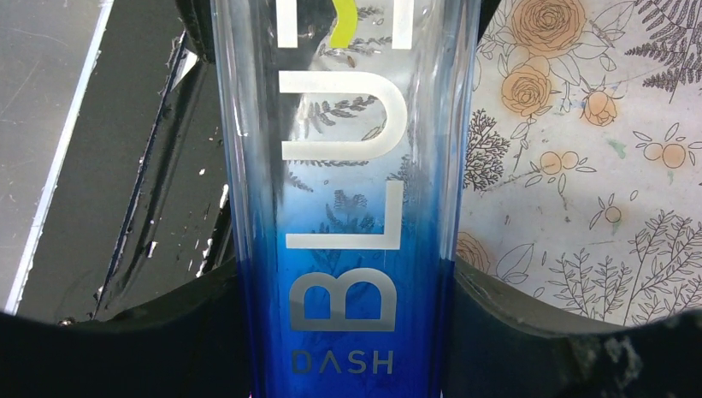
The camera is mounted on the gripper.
Prompt: Depth estimate for the spot at pixel (250, 262), please. (in meters) Round it.
Response: 0.09

Prompt: farther from camera: the bottle seen at (343, 163) or the spot at pixel (57, 147)?
Response: spot at pixel (57, 147)

Prompt: Please tell me the depth of the spot at pixel (355, 311) as seen from the camera. (in meters) Round it.
Response: 0.10

Prompt: How far does the camera sit from the spot at pixel (388, 88) in meters? Round it.
Response: 0.08

Prompt: is the camera less than 0.2 meters away from the spot at pixel (87, 155)
Response: No

Prompt: Calculate the distance from the spot at pixel (57, 147) to the bottle seen at (343, 163). (in meters) Round it.
Response: 0.26

Prompt: Which sits closer to the camera, the spot at pixel (181, 246) or the spot at pixel (382, 311), in this frame?
Response: spot at pixel (382, 311)

